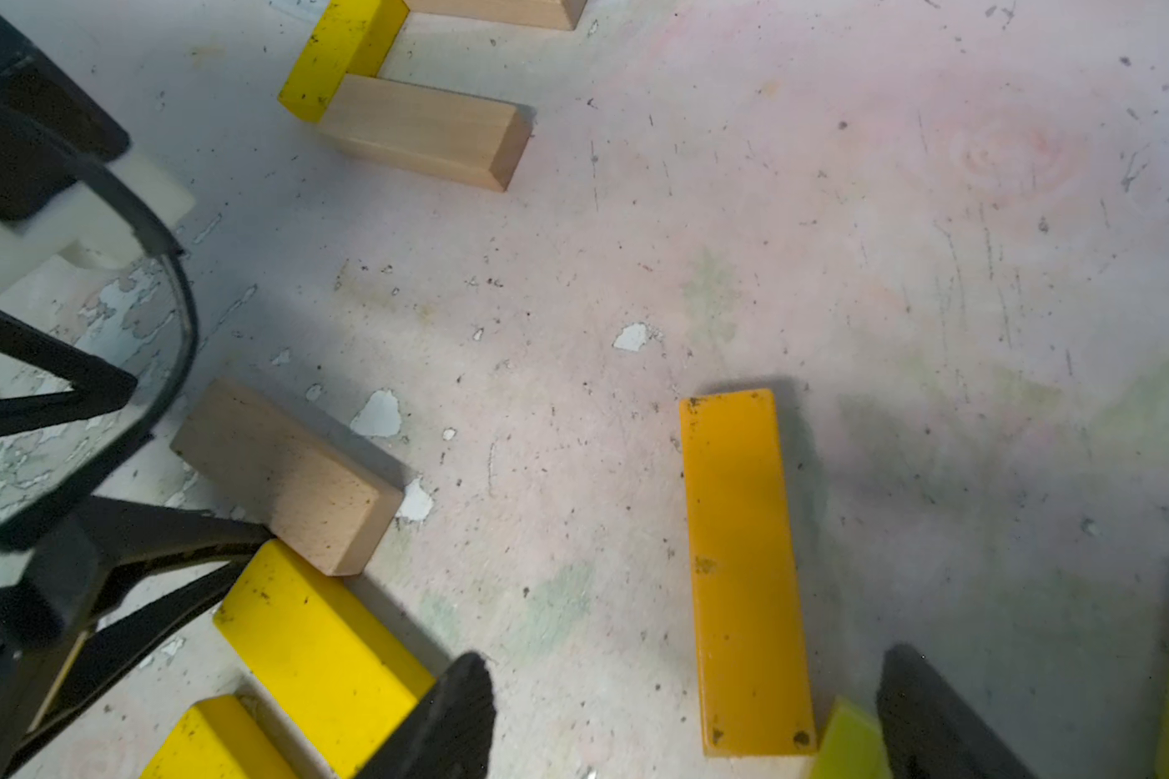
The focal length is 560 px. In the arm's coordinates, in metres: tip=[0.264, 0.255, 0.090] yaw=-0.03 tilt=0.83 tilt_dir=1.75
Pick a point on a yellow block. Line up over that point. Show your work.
Yellow block: pixel (756, 700)
Spot straight below the gripper: (723, 632)
Gap right in the image ≈ 0.008 m
Gap up in the image ≈ -0.015 m
Image right, in the arm's axes = (cos(yaw), sin(yaw)) = (cos(-0.03), sin(-0.03)) = (1.000, -0.030)
Image up, in the arm's axes = (-sin(yaw), cos(yaw)) = (0.030, 1.000)
Move = gap right × image right + gap up × image up = 0.008 × (1.000, -0.030) + (-0.015) × (0.030, 1.000) = (0.008, -0.015) m
Goal = tip + move = (0.264, 0.255) + (0.008, -0.015) = (0.272, 0.240) m
Distance to move = √(0.008² + (-0.015)²) = 0.017 m
Lined up before the move (within 0.02 m)? 0.017 < 0.02, so yes
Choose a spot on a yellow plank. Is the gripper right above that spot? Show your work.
Yellow plank: pixel (339, 672)
Spot straight below the gripper: (723, 632)
Gap right in the image ≈ -0.119 m
Gap up in the image ≈ -0.015 m
Image right, in the arm's axes = (cos(yaw), sin(yaw)) = (cos(-0.03), sin(-0.03)) = (1.000, -0.030)
Image up, in the arm's axes = (-sin(yaw), cos(yaw)) = (0.030, 1.000)
Move = gap right × image right + gap up × image up = -0.119 × (1.000, -0.030) + (-0.015) × (0.030, 1.000) = (-0.119, -0.011) m
Goal = tip + move = (0.264, 0.255) + (-0.119, -0.011) = (0.145, 0.244) m
Distance to move = √((-0.119)² + (-0.011)²) = 0.120 m
Lined up (within 0.02 m)? 0.120 ≥ 0.02, so no
